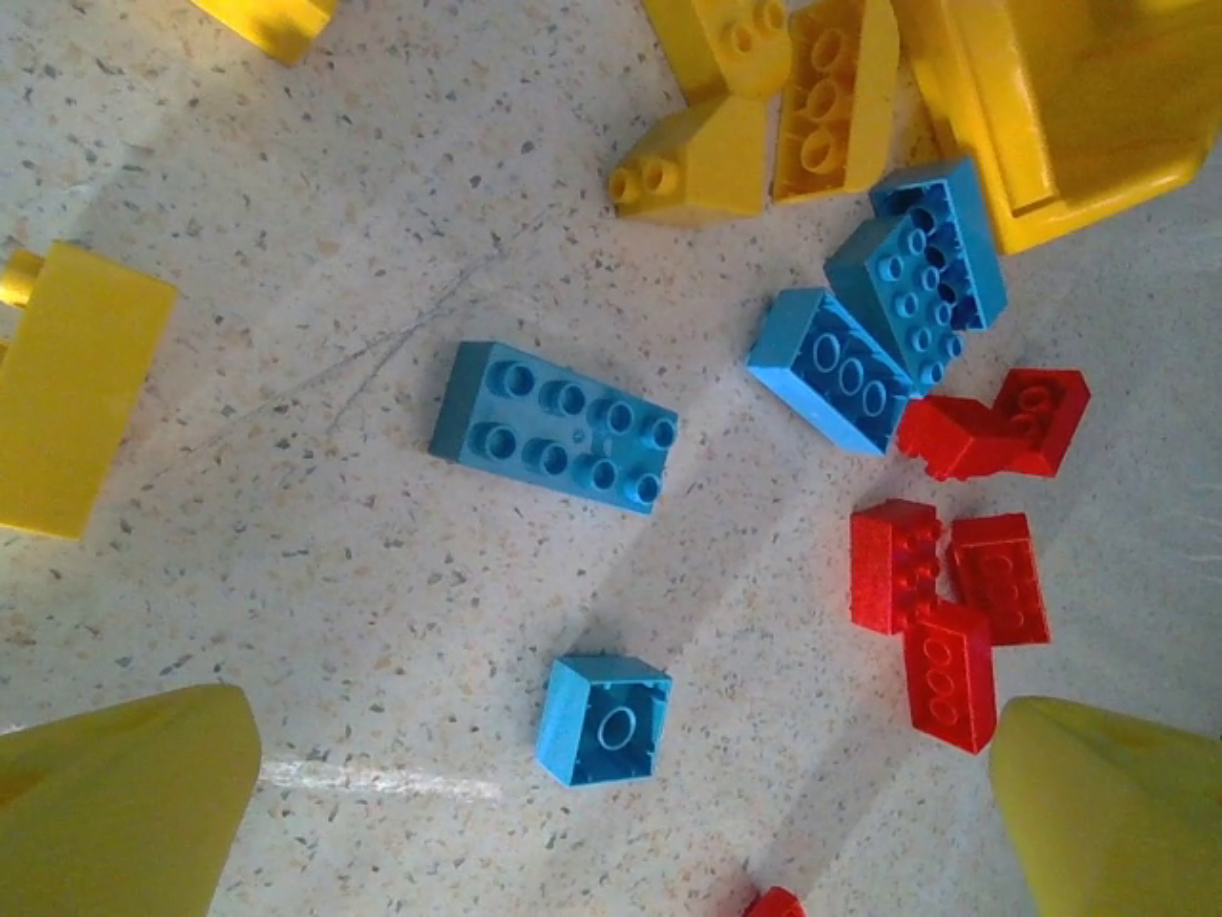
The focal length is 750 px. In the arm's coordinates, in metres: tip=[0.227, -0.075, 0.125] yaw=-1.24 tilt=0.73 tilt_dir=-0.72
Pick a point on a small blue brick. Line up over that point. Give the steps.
Small blue brick: pixel (604, 721)
Spot straight below the gripper: (341, 544)
Error right in the picture ≈ 0.066 m
Error up in the picture ≈ -0.058 m
Picture right, in the arm's axes = (cos(yaw), sin(yaw)) = (cos(-1.24), sin(-1.24)) = (0.325, -0.946)
Picture up, in the arm's axes = (-sin(yaw), cos(yaw)) = (0.946, 0.325)
Move = error right × picture right + error up × picture up = 0.066 × (0.325, -0.946) + (-0.058) × (0.946, 0.325) = (-0.033, -0.081) m
New position = tip + move = (0.227, -0.075) + (-0.033, -0.081) = (0.194, -0.156) m
Distance to move = √((-0.033)² + (-0.081)²) = 0.087 m
Lined up already (within 0.02 m)? 0.087 ≥ 0.02, so no
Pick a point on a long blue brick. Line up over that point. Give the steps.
Long blue brick: pixel (556, 425)
Spot straight below the gripper: (341, 544)
Error right in the picture ≈ 0.052 m
Error up in the picture ≈ 0.029 m
Picture right, in the arm's axes = (cos(yaw), sin(yaw)) = (cos(-1.24), sin(-1.24)) = (0.325, -0.946)
Picture up, in the arm's axes = (-sin(yaw), cos(yaw)) = (0.946, 0.325)
Move = error right × picture right + error up × picture up = 0.052 × (0.325, -0.946) + 0.029 × (0.946, 0.325) = (0.044, -0.040) m
New position = tip + move = (0.227, -0.075) + (0.044, -0.040) = (0.271, -0.115) m
Distance to move = √(0.044² + (-0.040)²) = 0.059 m
Lined up already (within 0.02 m)? 0.059 ≥ 0.02, so no
